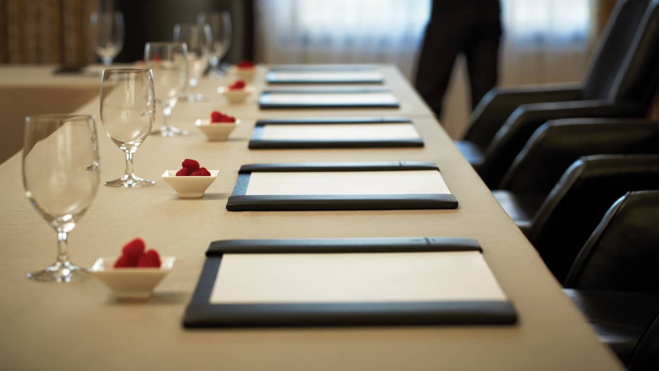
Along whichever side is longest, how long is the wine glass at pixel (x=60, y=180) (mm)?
around 174 mm
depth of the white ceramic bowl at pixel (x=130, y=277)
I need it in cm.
It's 118.2 cm away.
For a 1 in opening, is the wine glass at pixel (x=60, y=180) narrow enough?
Nope
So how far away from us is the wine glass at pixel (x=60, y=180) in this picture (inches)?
Roughly 47.2 in from the viewpoint.
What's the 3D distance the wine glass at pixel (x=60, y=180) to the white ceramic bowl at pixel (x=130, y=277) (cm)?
12.6 cm
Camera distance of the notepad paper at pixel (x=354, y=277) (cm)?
The notepad paper at pixel (x=354, y=277) sits about 123.6 cm away.
